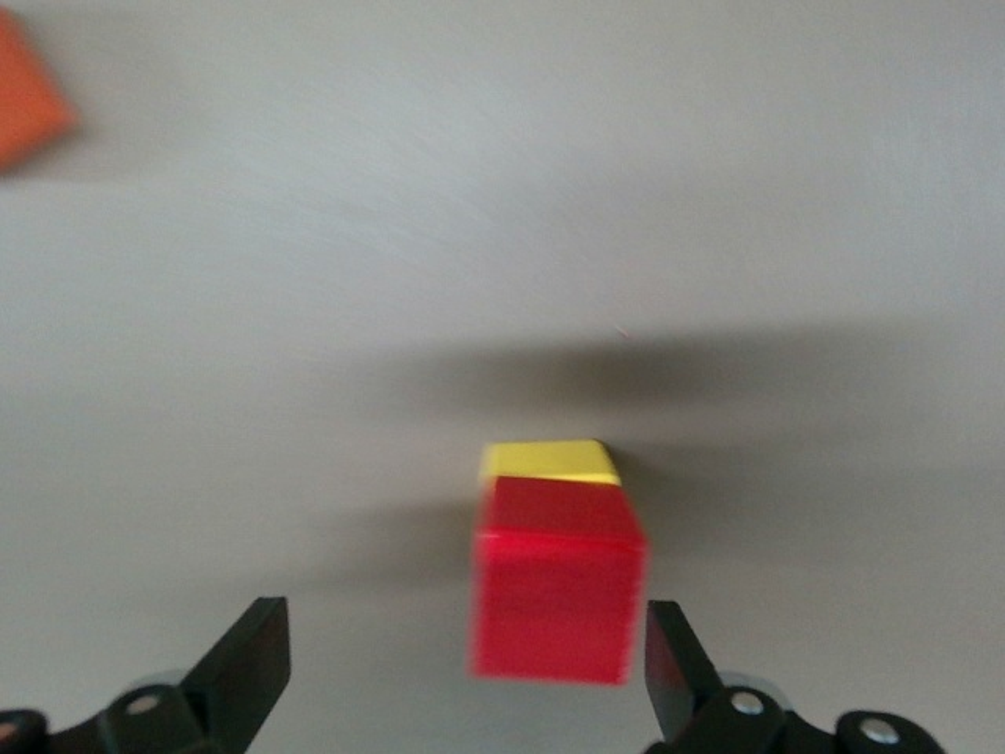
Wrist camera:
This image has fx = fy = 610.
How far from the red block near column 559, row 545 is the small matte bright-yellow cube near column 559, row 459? Around 3.0 in.
